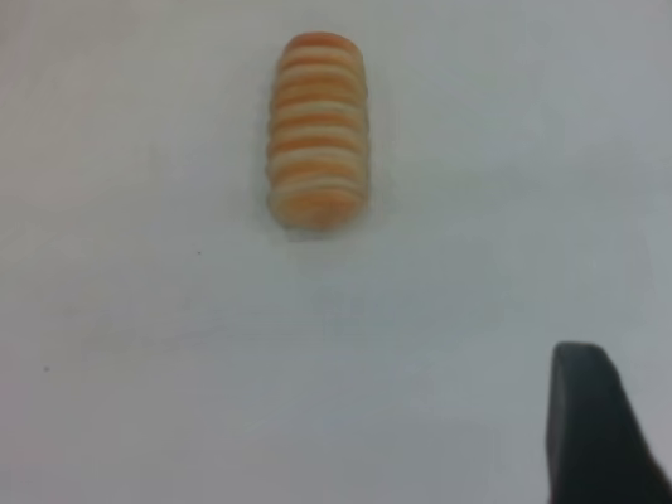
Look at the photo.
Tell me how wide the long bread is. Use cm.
6.4

